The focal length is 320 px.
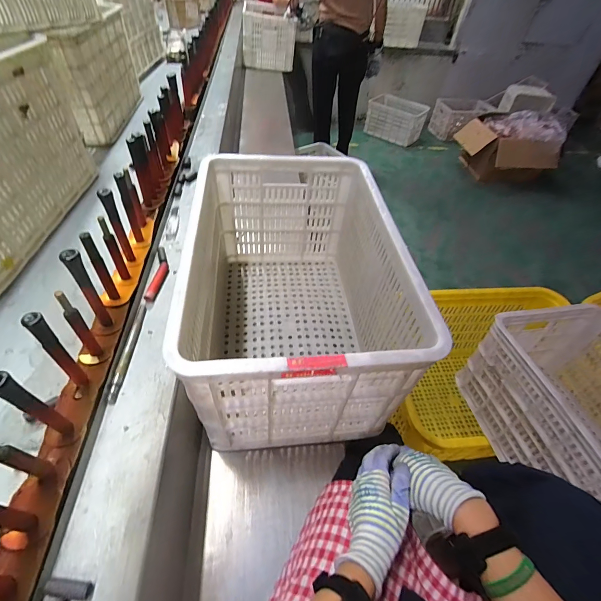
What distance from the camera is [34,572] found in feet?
1.05

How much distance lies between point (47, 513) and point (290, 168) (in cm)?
71.0

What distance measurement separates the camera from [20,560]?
1.060ft

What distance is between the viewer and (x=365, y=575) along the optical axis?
35.4 cm

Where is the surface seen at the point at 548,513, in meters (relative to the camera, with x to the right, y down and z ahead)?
(0.331, 0.284, 0.426)

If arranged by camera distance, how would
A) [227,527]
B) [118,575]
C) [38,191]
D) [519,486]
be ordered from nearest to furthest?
[118,575]
[519,486]
[227,527]
[38,191]

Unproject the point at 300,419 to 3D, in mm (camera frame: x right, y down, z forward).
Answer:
(0, 197, 528)

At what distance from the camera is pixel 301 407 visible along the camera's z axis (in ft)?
1.65

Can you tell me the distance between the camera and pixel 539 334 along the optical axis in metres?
0.96

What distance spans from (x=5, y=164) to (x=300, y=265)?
66.6 centimetres

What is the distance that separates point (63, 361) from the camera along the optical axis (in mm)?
402

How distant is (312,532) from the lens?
46.5 centimetres

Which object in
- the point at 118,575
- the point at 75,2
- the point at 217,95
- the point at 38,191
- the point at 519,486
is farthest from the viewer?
the point at 217,95

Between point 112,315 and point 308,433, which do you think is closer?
point 112,315

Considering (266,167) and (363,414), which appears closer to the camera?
(363,414)

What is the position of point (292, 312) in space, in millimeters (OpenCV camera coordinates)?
(-20, 29, 800)

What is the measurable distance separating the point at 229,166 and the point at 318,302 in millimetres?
392

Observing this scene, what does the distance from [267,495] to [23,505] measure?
0.34 metres

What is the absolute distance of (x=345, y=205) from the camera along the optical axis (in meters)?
0.83

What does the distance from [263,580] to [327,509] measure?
0.15 metres

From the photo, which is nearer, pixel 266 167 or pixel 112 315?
pixel 112 315

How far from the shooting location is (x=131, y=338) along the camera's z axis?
0.52m

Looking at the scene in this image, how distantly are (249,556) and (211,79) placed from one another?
5.872 feet
